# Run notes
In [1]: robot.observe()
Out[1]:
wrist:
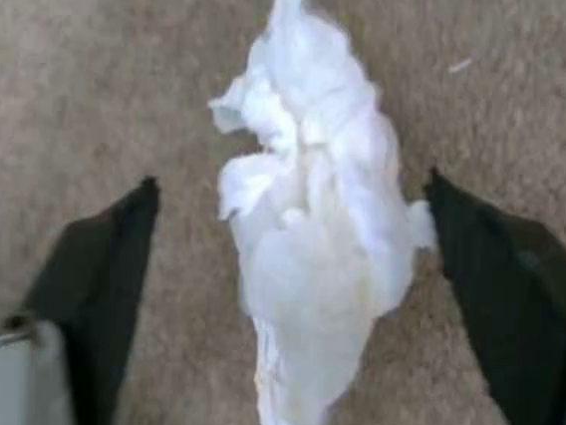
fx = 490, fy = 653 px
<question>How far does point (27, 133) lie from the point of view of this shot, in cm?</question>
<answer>23</answer>
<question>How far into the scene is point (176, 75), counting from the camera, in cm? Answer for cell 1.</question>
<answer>19</answer>
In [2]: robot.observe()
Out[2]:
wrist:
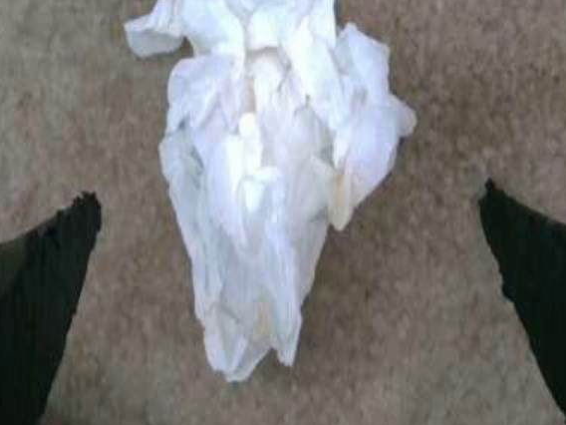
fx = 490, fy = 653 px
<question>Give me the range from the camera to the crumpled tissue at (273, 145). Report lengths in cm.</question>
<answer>12</answer>
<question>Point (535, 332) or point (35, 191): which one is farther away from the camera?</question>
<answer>point (35, 191)</answer>
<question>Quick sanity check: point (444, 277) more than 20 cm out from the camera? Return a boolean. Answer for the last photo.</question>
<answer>false</answer>
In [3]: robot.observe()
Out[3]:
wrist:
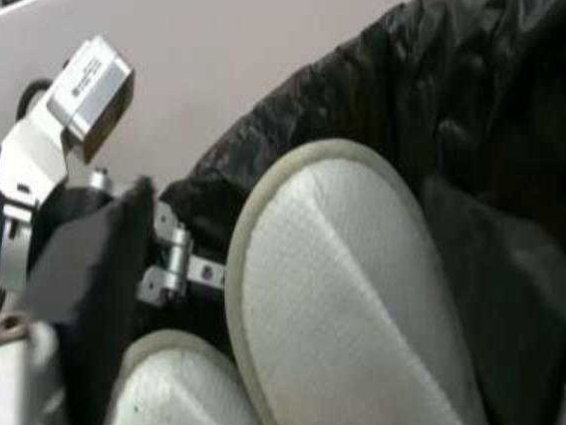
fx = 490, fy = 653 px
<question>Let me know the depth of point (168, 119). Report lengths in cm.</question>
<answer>78</answer>
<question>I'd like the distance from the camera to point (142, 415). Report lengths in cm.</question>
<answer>19</answer>
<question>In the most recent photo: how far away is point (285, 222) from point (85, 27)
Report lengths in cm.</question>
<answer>58</answer>
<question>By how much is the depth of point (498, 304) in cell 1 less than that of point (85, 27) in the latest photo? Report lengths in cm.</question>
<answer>58</answer>
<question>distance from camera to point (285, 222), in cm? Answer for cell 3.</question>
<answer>21</answer>
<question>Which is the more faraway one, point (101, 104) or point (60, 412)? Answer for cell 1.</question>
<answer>point (101, 104)</answer>
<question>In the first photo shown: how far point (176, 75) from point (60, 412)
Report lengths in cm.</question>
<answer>13</answer>
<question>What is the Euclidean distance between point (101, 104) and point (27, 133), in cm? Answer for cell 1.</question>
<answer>5</answer>
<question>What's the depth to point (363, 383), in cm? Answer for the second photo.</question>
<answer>14</answer>
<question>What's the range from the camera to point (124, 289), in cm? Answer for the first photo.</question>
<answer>10</answer>
